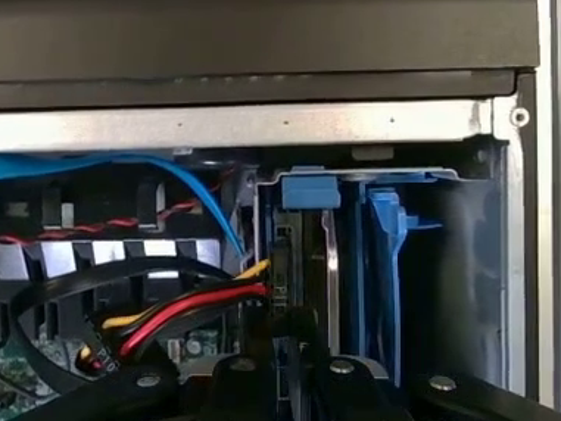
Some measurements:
Work out how far the empty blue rail located at x=383, y=249 is from the disk located at x=308, y=255. Tell me briefly. I get 3.6 centimetres.
Pick the farther one: the point at x=212, y=177 or the disk located at x=308, y=255. Tell me briefly. That would be the point at x=212, y=177.
Between the point at x=351, y=264 and the point at x=286, y=127, what's closest to the camera? Tell me briefly. The point at x=286, y=127, by the look of it.
Estimate the distance between the camera and the empty blue rail located at x=383, y=249. Tell me briefly. 20.0 centimetres from the camera.
